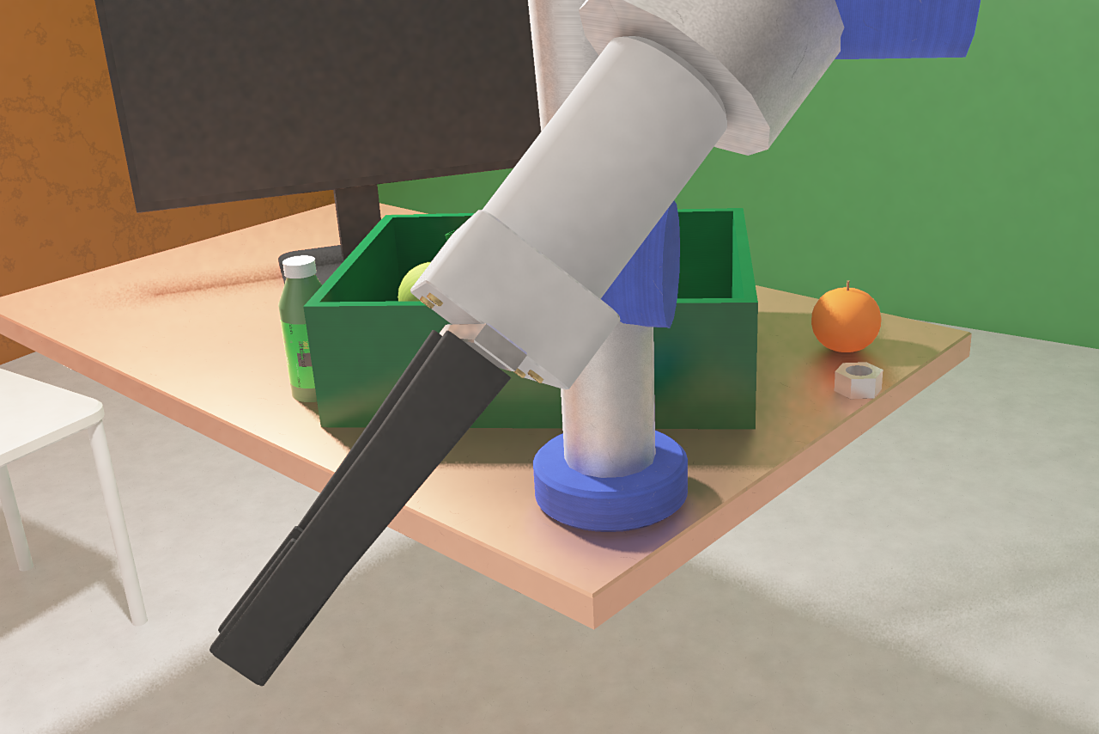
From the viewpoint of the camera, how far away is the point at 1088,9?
289.0 cm

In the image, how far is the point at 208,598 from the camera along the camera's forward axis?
2.260m

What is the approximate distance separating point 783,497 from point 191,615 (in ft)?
4.147

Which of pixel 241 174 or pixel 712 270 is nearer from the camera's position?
pixel 712 270

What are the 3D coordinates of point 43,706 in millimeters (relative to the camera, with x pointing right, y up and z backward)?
(-882, -590, -1981)

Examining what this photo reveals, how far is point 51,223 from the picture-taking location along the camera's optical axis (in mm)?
3540

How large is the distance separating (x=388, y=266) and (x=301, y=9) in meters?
0.358

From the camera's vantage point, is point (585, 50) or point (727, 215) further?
point (727, 215)

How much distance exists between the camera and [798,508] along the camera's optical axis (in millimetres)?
2464

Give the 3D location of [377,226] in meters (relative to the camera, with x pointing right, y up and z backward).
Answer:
(-0.189, 0.154, -1.245)

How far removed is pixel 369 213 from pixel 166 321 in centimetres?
30.0

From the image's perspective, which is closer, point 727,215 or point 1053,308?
point 727,215

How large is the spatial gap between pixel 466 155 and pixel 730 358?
2.067 feet

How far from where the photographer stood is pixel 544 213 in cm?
32.4

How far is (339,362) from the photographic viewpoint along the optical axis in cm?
103.3

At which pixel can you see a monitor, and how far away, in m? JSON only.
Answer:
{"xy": [316, 99], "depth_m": 1.411}

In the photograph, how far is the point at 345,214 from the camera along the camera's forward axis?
1.484 meters

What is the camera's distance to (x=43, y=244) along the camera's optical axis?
352.9 cm
